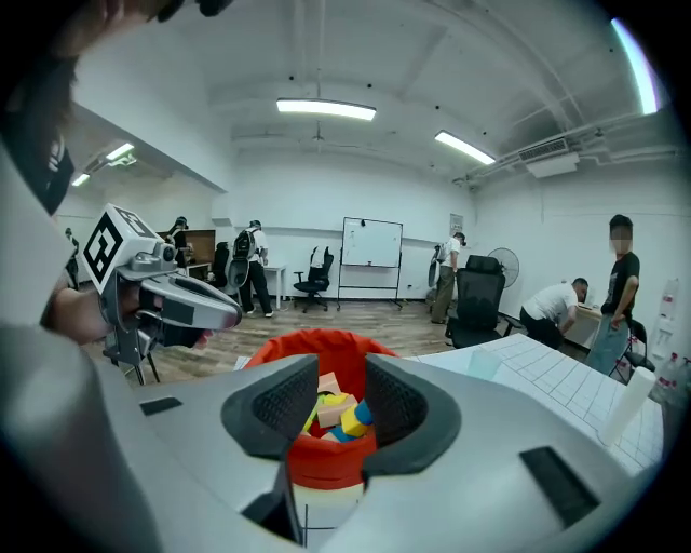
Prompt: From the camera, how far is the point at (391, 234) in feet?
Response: about 10.3 feet

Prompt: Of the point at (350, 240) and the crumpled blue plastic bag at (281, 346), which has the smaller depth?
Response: no crumpled blue plastic bag visible

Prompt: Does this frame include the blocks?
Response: yes

